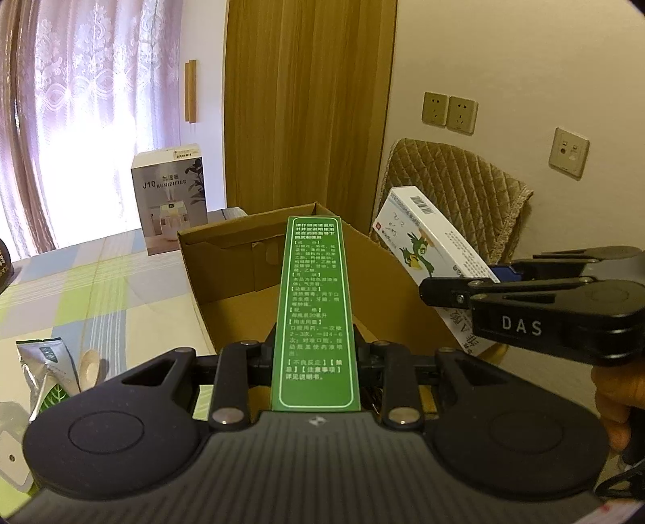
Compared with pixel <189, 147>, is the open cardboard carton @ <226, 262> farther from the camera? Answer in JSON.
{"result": false}

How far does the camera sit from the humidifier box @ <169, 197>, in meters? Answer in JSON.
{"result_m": 0.487}

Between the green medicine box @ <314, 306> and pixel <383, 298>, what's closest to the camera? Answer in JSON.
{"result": "green medicine box @ <314, 306>"}

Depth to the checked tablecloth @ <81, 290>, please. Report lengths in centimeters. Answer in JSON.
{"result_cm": 41.6}

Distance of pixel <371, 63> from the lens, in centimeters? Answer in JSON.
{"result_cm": 71.6}

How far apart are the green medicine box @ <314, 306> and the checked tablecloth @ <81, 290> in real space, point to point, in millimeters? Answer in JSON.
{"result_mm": 517}

